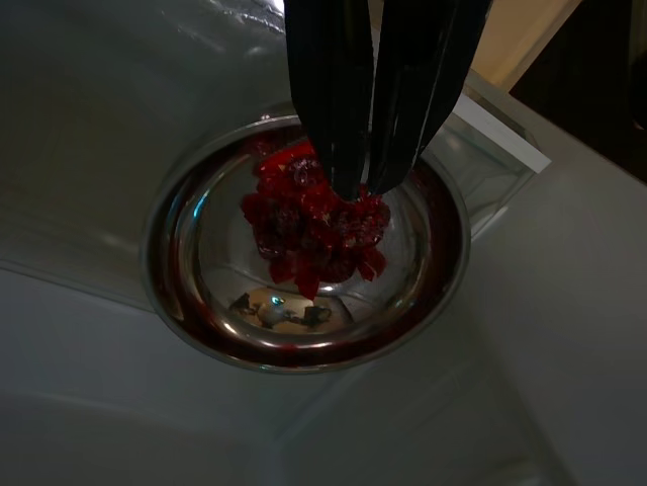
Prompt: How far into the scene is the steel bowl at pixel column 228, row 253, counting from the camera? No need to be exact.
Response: 10 inches

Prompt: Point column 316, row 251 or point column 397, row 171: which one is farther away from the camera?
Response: point column 316, row 251

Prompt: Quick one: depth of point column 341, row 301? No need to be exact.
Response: 10 inches

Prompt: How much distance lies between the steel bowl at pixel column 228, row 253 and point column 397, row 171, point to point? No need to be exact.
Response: 7 inches

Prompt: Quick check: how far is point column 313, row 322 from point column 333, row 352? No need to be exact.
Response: 1 inch

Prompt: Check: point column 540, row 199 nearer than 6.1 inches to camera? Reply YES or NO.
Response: NO

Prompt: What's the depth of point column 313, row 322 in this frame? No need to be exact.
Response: 10 inches

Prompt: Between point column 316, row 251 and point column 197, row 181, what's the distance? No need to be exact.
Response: 4 inches

